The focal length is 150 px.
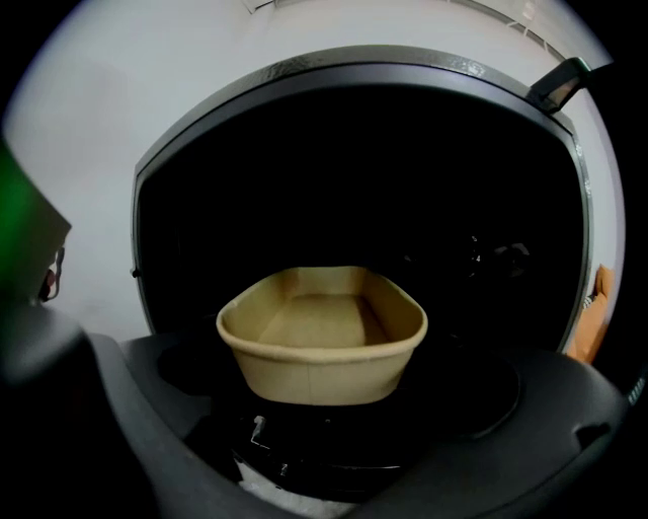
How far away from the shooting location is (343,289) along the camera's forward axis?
0.190 m

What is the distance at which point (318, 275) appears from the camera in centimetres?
18.6

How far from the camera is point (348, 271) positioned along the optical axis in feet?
0.610
